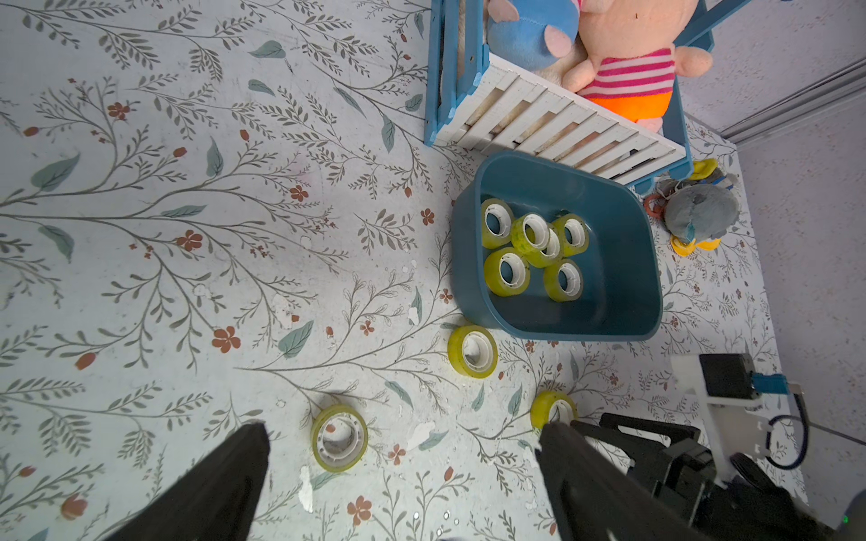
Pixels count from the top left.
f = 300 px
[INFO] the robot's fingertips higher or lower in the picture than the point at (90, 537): higher
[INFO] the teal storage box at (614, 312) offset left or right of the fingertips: right by 0.255 m
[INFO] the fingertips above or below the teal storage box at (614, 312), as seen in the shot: below
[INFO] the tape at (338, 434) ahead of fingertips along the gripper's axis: 0.101 m
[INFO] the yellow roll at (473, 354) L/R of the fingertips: right
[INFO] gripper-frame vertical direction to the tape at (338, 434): down
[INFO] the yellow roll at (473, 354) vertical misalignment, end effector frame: down by 0.122 m
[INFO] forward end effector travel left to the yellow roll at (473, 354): 0.173 m
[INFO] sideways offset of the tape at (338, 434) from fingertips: left by 0.060 m
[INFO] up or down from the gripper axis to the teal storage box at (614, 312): down
